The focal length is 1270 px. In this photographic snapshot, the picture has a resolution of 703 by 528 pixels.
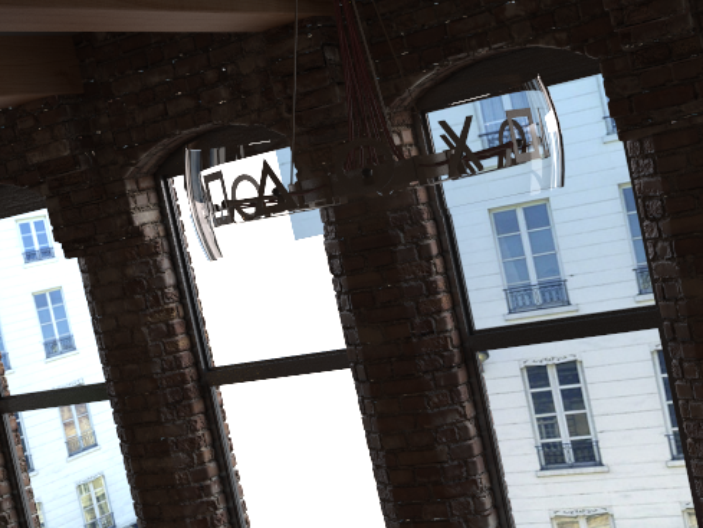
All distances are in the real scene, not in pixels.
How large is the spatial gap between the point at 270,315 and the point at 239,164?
3.52 metres

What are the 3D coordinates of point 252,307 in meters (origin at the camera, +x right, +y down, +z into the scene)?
(-0.46, 0.20, 5.98)

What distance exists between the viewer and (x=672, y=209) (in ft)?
15.0

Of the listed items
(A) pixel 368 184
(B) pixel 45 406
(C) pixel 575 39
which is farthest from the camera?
(B) pixel 45 406

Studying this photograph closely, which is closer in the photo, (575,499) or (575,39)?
(575,39)

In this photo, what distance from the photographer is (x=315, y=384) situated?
582cm

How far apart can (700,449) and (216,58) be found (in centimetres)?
261

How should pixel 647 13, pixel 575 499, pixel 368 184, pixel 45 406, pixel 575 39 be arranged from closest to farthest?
pixel 368 184
pixel 647 13
pixel 575 39
pixel 575 499
pixel 45 406

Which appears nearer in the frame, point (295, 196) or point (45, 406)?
point (295, 196)

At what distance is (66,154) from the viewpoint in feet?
19.4

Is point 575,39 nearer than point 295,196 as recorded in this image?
No

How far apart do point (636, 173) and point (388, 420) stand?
1529 millimetres

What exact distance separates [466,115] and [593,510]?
3.13 metres

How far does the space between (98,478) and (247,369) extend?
122 cm

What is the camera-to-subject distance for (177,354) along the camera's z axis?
6119mm

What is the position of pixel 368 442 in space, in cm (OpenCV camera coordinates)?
(8, 78, 557)

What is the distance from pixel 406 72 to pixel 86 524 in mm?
3151

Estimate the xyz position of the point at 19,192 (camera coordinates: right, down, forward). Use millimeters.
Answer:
(-1674, -365, 6646)

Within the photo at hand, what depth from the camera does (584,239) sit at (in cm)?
499

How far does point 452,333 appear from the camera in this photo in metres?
5.29

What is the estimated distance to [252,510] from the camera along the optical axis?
614cm

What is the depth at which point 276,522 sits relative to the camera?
6072mm

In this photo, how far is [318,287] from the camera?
18.9ft
